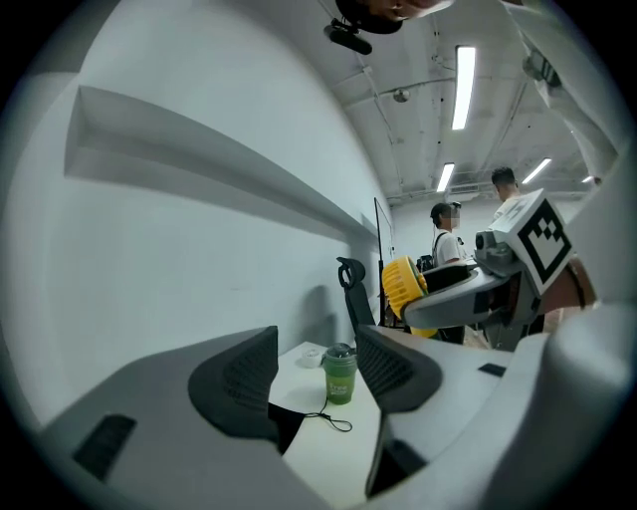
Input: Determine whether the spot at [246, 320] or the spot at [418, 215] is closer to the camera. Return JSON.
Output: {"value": "spot at [246, 320]"}
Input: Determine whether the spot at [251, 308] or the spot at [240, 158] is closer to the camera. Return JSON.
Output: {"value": "spot at [240, 158]"}
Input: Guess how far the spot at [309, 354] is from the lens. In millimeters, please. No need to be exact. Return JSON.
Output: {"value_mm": 482}
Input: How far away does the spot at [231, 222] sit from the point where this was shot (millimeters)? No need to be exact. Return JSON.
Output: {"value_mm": 493}
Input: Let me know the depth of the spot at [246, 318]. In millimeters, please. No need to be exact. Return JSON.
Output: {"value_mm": 508}
